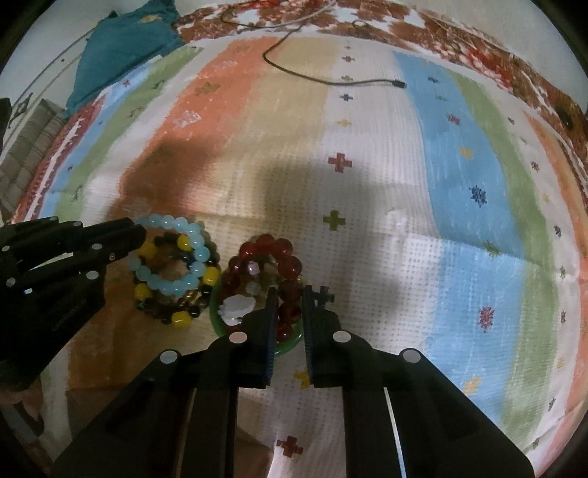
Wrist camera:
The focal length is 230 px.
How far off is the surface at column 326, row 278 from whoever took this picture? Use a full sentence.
From the viewpoint of this photo, the surface at column 326, row 278 is 151 millimetres away.
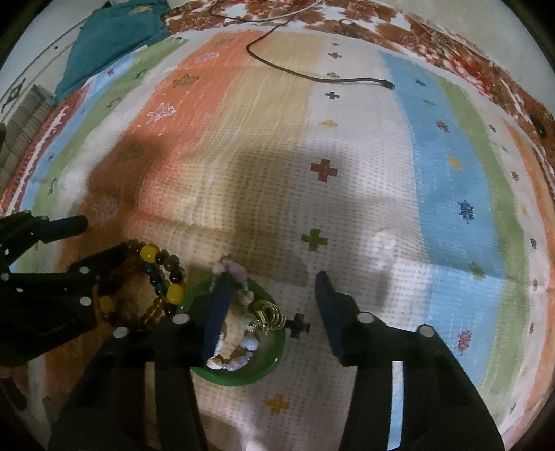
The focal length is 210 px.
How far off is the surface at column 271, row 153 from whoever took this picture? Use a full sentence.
From the viewpoint of this photo, the surface at column 271, row 153 is 161 millimetres away.
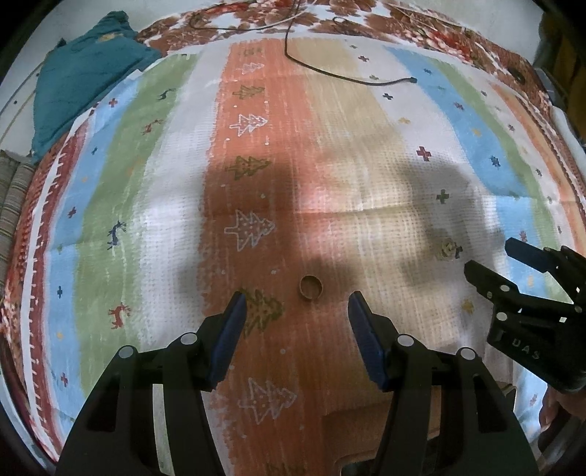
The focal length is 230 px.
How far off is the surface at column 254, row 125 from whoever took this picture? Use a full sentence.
From the viewpoint of this photo, the surface at column 254, row 125 is 221 millimetres away.
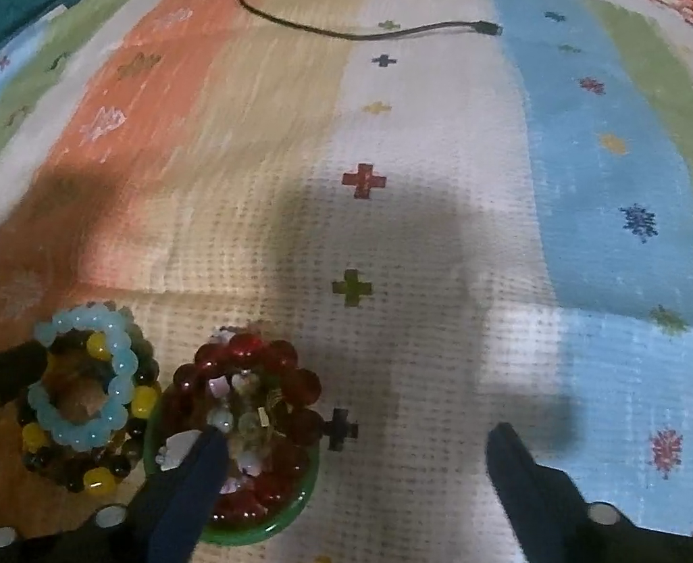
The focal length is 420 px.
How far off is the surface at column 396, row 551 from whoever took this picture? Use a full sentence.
From the viewpoint of this photo, the surface at column 396, row 551 is 121 millimetres away.
